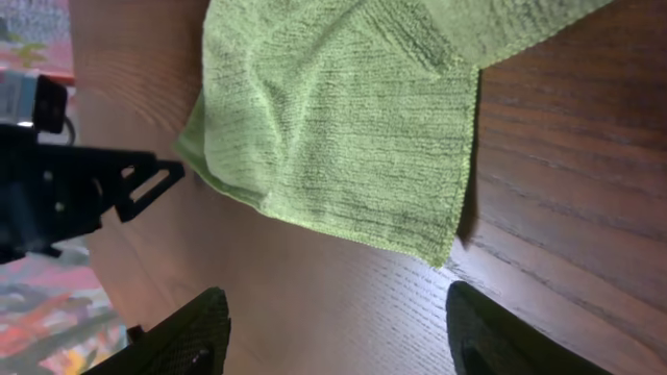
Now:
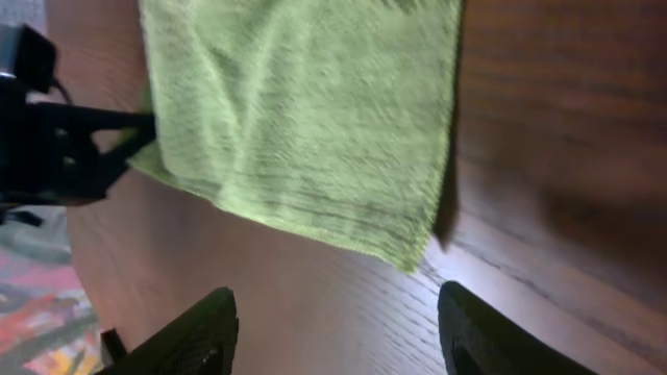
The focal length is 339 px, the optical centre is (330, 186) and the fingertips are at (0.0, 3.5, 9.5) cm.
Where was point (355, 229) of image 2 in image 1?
[392, 233]
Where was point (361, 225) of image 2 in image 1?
[397, 230]
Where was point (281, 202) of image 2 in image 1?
[325, 210]
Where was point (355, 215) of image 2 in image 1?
[391, 221]
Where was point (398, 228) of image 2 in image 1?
[429, 233]
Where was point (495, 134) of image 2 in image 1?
[508, 162]
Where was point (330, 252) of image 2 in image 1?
[368, 252]
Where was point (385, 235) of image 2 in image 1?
[418, 238]
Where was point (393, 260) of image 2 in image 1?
[426, 258]
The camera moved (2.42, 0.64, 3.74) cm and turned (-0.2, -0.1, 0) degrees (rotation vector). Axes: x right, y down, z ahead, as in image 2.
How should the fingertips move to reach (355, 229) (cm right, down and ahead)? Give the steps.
Match in image 1: (392, 233)
Lens distortion: small
Corrected for the turn = (392, 233) rotated by (0.2, 0.1, 0) degrees = (393, 232)
Shift in x = 393 − 355 = 38 px
Pixels from centre = 393 − 330 = 63 px
Depth = (focal length × move right − pixels from centre × move ahead) ÷ shift = (339 × 2.42 − 63 × 3.74) ÷ 38 = (820.38 − 235.62) ÷ 38 = 584.76 ÷ 38 = 15.4 cm
Right of the camera = (x − centre x) × depth ÷ focal length = (355 − 330) × 15.4 ÷ 339 = 1.1 cm
Down from the camera = (y − centre y) × depth ÷ focal length = (229 − 186) × 15.4 ÷ 339 = 2.0 cm
From the fingertips = (right, down, depth) − fingertips = (1.1, 2.0, 15.4) − (0.0, 3.5, 9.5) = (1.1, -1.5, 5.9) cm
Is that point where the fingertips would close? no
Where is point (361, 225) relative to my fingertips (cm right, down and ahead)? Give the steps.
Match in image 1: (397, 230)
Lens distortion: small
Corrected for the turn = (397, 230) rotated by (0.2, 0.1, 0) degrees = (398, 229)
Shift in x = 398 − 361 = 37 px
Pixels from centre = 398 − 330 = 68 px
Depth = (focal length × move right − pixels from centre × move ahead) ÷ shift = (339 × 2.42 − 68 × 3.74) ÷ 37 = (820.38 − 254.32) ÷ 37 = 566.06 ÷ 37 = 15.3 cm
Right of the camera = (x − centre x) × depth ÷ focal length = (361 − 330) × 15.3 ÷ 339 = 1.4 cm
Down from the camera = (y − centre y) × depth ÷ focal length = (225 − 186) × 15.3 ÷ 339 = 1.8 cm
From the fingertips = (right, down, depth) − fingertips = (1.4, 1.8, 15.3) − (0.0, 3.5, 9.5) = (1.4, -1.7, 5.8) cm
Is that point where the fingertips would close? no
